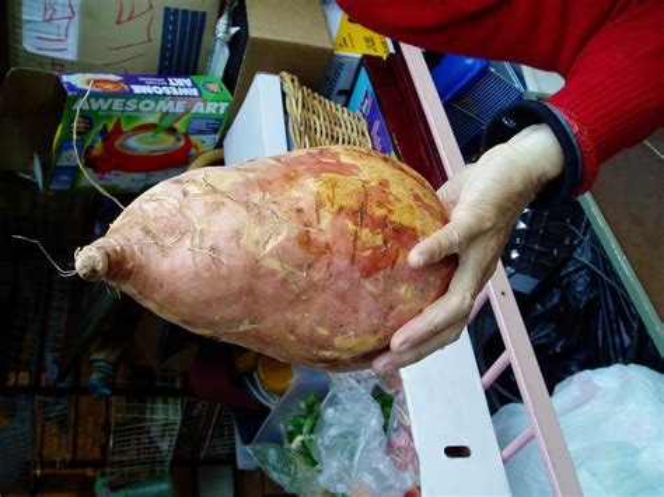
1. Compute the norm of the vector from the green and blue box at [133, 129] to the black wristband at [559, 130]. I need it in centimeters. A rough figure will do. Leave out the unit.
75
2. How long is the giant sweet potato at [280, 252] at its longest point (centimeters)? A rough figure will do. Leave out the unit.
31
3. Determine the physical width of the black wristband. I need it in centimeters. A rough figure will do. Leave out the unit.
8
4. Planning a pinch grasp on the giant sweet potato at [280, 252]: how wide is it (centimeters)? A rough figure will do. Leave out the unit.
17
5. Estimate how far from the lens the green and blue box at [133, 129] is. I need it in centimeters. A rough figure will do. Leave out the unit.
140
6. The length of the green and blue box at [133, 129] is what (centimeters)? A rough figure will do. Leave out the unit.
27
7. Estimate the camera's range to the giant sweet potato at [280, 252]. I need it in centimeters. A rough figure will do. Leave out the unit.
78
